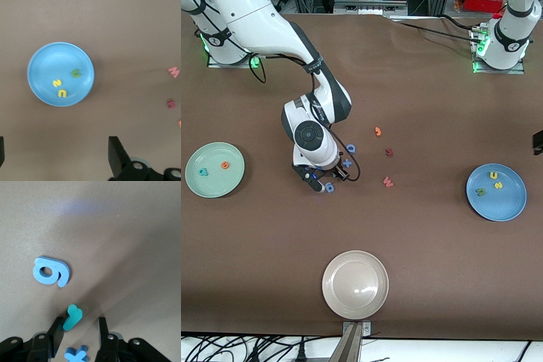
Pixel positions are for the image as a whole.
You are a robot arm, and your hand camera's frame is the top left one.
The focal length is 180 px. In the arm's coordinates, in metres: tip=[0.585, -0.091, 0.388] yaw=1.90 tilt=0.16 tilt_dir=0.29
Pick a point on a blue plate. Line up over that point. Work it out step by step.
Blue plate: at (47, 59)
Where the gripper would land: (65, 62)
Offset right in the image ≈ -0.052 m
Offset up in the image ≈ 0.008 m
Image right, in the arm's axes = (cos(yaw), sin(yaw)) = (cos(1.90), sin(1.90)) = (-0.323, 0.946)
Image up, in the arm's axes = (-sin(yaw), cos(yaw)) = (-0.946, -0.323)
Move = offset right × image right + offset up × image up = -0.052 × (-0.323, 0.946) + 0.008 × (-0.946, -0.323) = (0.009, -0.052) m
New position = tip + move = (0.585, -0.091) + (0.009, -0.052) = (0.594, -0.143) m
Distance to move = √(0.009² + (-0.052)²) = 0.053 m
Lined up already (within 0.02 m)? 0.053 ≥ 0.02, so no
